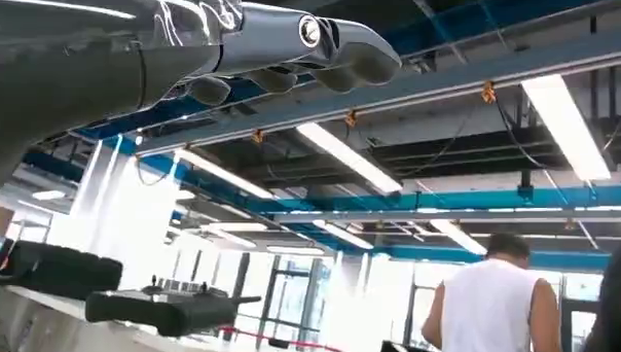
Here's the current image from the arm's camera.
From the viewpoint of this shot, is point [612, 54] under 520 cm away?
Yes.
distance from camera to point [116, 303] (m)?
0.603 m.
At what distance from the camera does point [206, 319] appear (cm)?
60.4 cm.
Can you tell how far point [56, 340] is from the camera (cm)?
110.0 cm.
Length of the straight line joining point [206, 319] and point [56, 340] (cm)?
75.7 cm.
